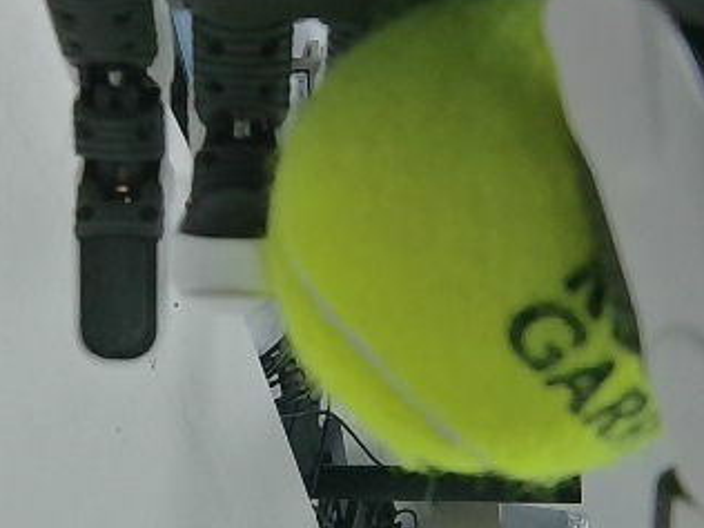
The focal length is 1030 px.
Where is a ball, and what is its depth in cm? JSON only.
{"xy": [448, 279], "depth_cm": 10.4}
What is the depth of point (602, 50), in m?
0.08
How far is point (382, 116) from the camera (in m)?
0.11
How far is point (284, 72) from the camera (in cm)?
17.1
